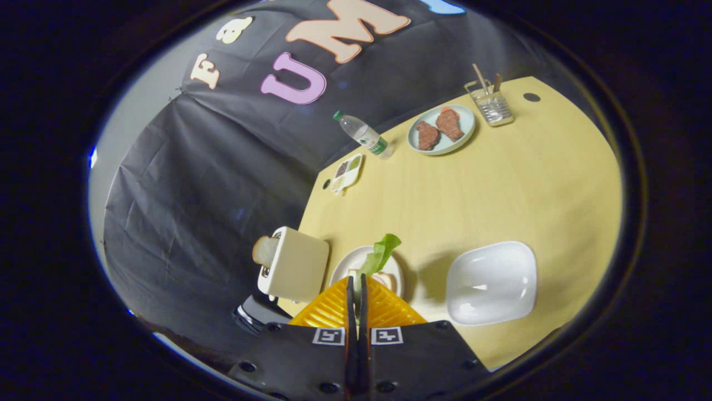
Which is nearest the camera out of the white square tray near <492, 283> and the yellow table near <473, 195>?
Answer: The white square tray
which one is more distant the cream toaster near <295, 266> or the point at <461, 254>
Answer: The cream toaster near <295, 266>
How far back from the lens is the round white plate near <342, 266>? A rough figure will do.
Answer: Around 43 cm
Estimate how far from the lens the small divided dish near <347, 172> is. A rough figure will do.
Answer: Around 70 cm
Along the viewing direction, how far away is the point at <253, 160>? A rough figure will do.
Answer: Around 93 cm
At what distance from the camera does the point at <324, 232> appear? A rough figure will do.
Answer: Around 63 cm
